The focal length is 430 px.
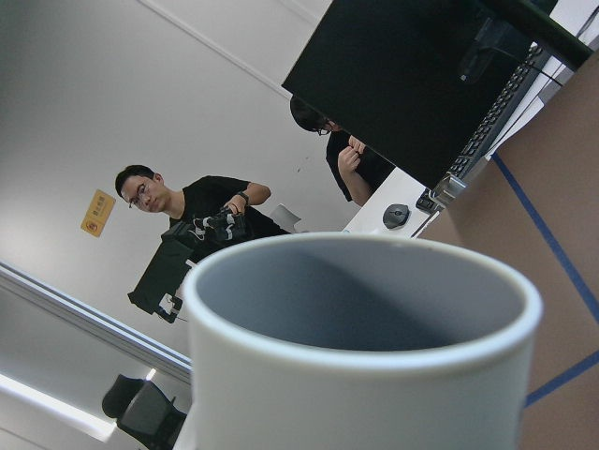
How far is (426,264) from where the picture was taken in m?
0.14

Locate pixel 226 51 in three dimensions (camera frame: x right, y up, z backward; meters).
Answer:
(-0.438, 1.008, -2.533)

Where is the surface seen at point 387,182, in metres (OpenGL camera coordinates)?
(0.290, 0.139, -1.456)

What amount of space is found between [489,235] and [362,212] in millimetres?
915

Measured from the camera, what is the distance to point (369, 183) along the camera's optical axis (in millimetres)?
1759

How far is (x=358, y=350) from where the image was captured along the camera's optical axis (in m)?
0.15

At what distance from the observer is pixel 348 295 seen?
0.15m

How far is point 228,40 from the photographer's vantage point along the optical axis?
2.51 m

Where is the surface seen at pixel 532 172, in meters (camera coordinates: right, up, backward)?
(0.313, 0.070, -0.586)

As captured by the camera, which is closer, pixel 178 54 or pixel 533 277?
pixel 533 277

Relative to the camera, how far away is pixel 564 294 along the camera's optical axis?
426mm

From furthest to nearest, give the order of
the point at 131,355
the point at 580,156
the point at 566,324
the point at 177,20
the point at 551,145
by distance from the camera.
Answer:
the point at 177,20 → the point at 131,355 → the point at 551,145 → the point at 580,156 → the point at 566,324

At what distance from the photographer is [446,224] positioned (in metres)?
0.72

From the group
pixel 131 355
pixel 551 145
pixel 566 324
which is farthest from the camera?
pixel 131 355

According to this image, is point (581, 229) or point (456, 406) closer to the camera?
point (456, 406)

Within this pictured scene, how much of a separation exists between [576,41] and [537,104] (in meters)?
0.24

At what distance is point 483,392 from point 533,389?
0.38m

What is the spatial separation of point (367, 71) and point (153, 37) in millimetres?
2244

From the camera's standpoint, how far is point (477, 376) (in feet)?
0.27

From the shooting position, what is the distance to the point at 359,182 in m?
1.75

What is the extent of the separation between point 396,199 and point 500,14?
0.69 metres

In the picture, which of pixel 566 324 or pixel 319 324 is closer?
pixel 319 324

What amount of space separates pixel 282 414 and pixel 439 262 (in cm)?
7.3
